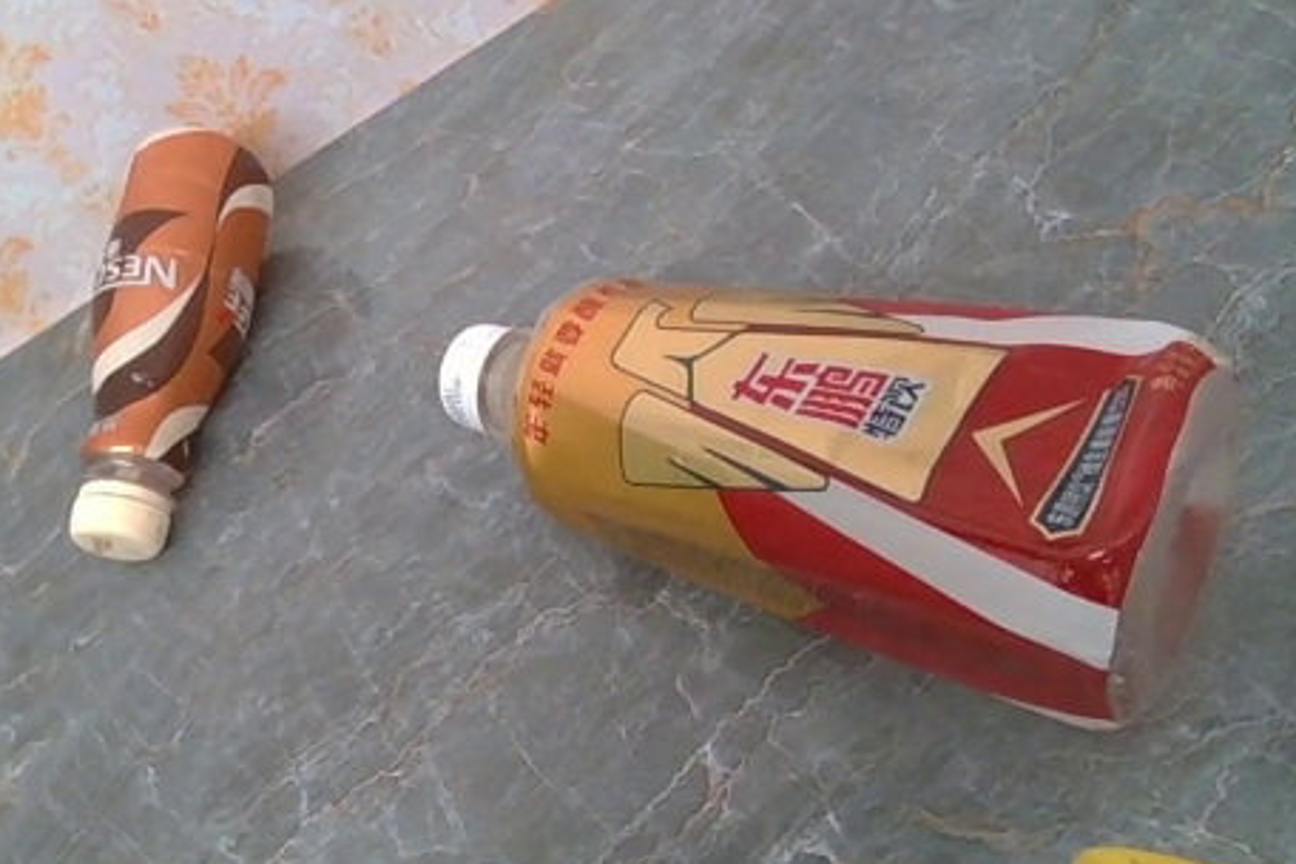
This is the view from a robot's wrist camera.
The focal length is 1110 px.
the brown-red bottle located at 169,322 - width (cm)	5
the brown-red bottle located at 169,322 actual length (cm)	17
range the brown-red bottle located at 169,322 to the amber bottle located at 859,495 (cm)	27
